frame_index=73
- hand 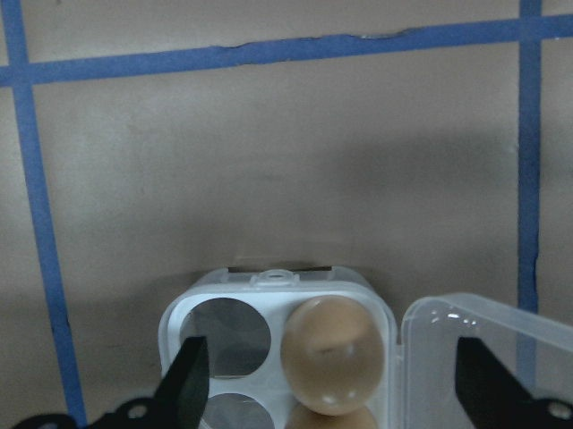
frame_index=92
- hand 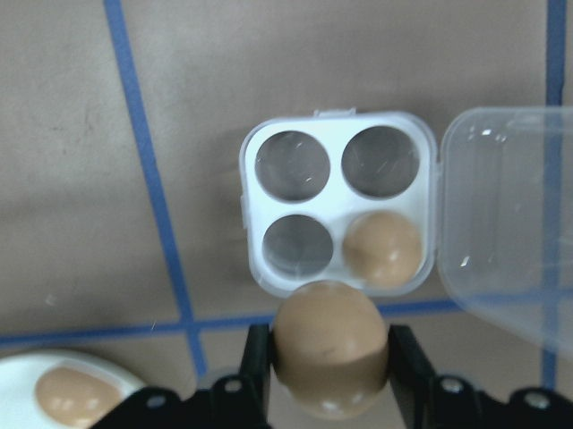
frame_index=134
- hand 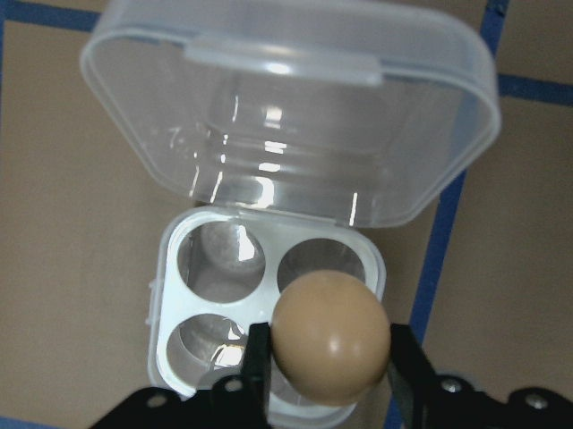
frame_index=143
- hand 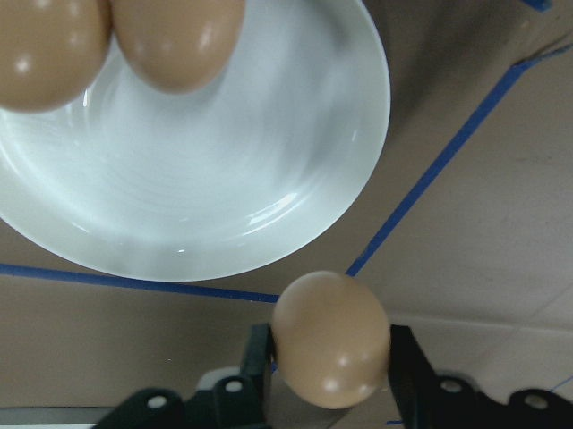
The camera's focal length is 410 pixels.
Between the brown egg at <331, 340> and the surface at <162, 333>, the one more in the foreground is the brown egg at <331, 340>.
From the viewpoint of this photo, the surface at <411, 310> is 37cm away.
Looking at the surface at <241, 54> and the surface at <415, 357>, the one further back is the surface at <241, 54>.
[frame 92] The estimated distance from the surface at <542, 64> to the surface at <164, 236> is 25cm.
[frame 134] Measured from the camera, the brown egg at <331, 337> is 13cm away.
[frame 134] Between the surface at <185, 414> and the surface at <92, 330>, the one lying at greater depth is the surface at <92, 330>.
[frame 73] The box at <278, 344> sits 18cm from the camera.
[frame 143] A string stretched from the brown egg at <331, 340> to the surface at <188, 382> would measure 30cm.
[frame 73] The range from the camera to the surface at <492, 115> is 20cm.
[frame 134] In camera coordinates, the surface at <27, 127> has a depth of 21cm.
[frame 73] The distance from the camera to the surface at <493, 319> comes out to 21cm.
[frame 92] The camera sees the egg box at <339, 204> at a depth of 23cm.
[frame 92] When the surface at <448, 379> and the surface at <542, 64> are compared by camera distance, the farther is the surface at <542, 64>.
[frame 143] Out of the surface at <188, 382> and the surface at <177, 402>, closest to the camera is the surface at <177, 402>.
